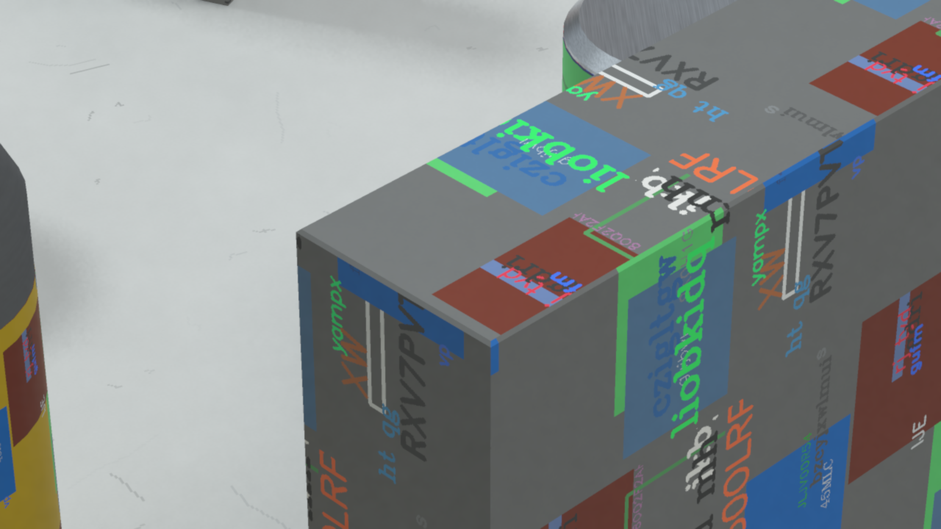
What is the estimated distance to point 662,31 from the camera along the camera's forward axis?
2.564ft

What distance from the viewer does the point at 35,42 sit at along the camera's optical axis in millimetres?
1020

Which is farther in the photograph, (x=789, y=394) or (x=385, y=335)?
(x=789, y=394)

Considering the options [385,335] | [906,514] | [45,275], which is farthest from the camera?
[45,275]

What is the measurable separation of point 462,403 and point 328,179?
1.137ft

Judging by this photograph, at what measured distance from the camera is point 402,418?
0.628m

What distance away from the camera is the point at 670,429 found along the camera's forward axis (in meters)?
0.655

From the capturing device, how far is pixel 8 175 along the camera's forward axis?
0.662 m

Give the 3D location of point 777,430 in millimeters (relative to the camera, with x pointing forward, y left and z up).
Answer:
(688, -70, -38)

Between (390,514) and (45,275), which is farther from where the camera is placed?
(45,275)

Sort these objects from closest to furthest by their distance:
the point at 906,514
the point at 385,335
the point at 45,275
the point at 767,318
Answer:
the point at 385,335 → the point at 767,318 → the point at 906,514 → the point at 45,275

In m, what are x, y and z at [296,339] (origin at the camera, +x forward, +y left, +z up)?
(0.878, 0.051, -0.022)

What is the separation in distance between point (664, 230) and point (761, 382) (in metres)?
0.063

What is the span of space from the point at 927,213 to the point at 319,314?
0.501 ft

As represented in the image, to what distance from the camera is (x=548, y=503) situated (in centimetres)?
63.2

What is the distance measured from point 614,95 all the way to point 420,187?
5.7 centimetres

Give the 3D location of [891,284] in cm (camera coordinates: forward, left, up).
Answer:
(69.8, -9.8, -0.5)

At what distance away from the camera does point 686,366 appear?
64.9 cm

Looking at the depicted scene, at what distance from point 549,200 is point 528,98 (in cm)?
35.4

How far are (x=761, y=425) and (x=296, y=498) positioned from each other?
0.584 feet

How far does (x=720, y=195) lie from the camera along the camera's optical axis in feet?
2.094

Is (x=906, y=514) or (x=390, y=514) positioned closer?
(x=390, y=514)

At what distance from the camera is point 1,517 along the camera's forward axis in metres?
0.686
